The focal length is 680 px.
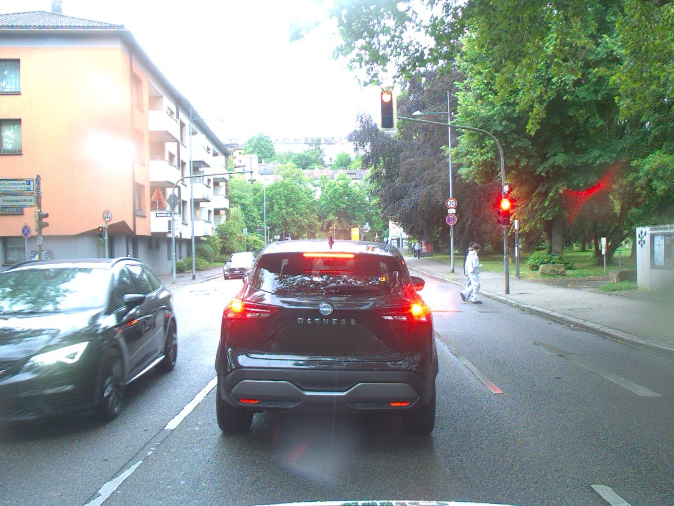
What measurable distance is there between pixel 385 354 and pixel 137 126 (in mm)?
34001

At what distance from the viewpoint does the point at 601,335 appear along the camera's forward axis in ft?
41.9

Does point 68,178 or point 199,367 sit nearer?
point 199,367

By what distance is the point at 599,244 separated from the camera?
120 feet

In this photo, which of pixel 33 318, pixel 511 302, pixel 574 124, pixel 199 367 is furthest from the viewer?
pixel 574 124

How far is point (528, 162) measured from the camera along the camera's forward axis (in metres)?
32.9

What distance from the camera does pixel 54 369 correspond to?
6.03 m

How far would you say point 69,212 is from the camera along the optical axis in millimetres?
33650

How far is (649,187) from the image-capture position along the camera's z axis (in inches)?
1109

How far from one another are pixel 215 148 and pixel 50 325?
63.2 metres

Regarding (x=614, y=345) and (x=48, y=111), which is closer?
(x=614, y=345)

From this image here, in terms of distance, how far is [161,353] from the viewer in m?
8.21

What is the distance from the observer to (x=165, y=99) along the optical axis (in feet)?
143

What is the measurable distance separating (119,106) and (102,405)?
29.8 m

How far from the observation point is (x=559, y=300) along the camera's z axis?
63.5 ft

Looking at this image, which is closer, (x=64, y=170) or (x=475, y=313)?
(x=475, y=313)

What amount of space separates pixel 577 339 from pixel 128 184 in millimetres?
27111

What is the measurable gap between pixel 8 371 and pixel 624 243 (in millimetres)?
35159

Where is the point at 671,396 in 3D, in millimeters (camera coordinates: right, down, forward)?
(3655, 1489, 7324)

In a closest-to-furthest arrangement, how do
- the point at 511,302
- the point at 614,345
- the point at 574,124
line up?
the point at 614,345 < the point at 511,302 < the point at 574,124

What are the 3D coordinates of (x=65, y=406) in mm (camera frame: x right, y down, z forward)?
(-2343, 1265, 5964)

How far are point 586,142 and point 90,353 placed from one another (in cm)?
3068

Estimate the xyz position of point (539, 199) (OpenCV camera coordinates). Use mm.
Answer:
(10082, -2524, 33539)
